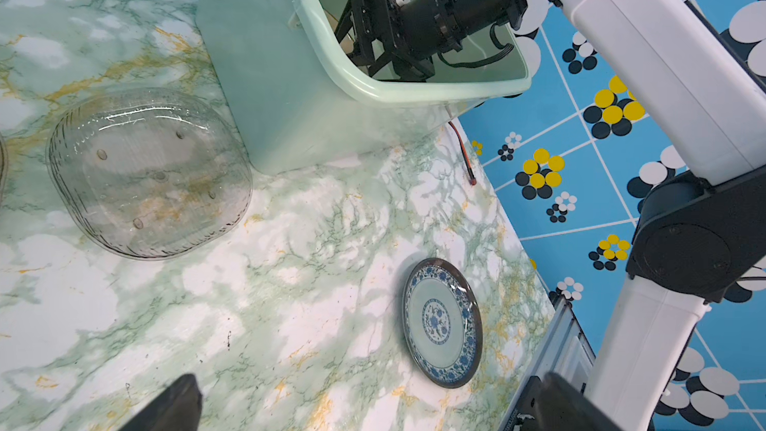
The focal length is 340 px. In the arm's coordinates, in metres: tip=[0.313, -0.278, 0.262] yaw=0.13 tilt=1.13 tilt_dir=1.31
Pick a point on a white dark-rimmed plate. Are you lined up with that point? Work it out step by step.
White dark-rimmed plate: pixel (440, 312)
Where the gripper would land if it went straight down: (164, 404)
Gap right in the picture ≈ 0.325 m
Gap up in the picture ≈ 0.106 m
Picture right, in the arm's axes = (cos(yaw), sin(yaw)) = (cos(0.13), sin(0.13)) = (0.992, 0.130)
Picture up, in the arm's axes = (-sin(yaw), cos(yaw)) = (-0.130, 0.992)
Move = gap right × picture right + gap up × picture up = 0.325 × (0.992, 0.130) + 0.106 × (-0.130, 0.992) = (0.309, 0.147) m
Goal = tip + move = (0.313, -0.278) + (0.309, 0.147) = (0.622, -0.131) m
Distance to move = √(0.309² + 0.147²) = 0.342 m
Lined up (within 0.02 m)? 0.342 ≥ 0.02, so no
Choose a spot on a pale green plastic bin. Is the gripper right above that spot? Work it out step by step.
Pale green plastic bin: pixel (313, 113)
Where the gripper would land if it went straight down: (164, 404)
Gap right in the picture ≈ 0.033 m
Gap up in the picture ≈ 0.191 m
Picture right, in the arm's axes = (cos(yaw), sin(yaw)) = (cos(0.13), sin(0.13)) = (0.992, 0.130)
Picture up, in the arm's axes = (-sin(yaw), cos(yaw)) = (-0.130, 0.992)
Move = gap right × picture right + gap up × picture up = 0.033 × (0.992, 0.130) + 0.191 × (-0.130, 0.992) = (0.008, 0.194) m
Goal = tip + move = (0.313, -0.278) + (0.008, 0.194) = (0.321, -0.084) m
Distance to move = √(0.008² + 0.194²) = 0.194 m
Lined up (within 0.02 m)? 0.194 ≥ 0.02, so no
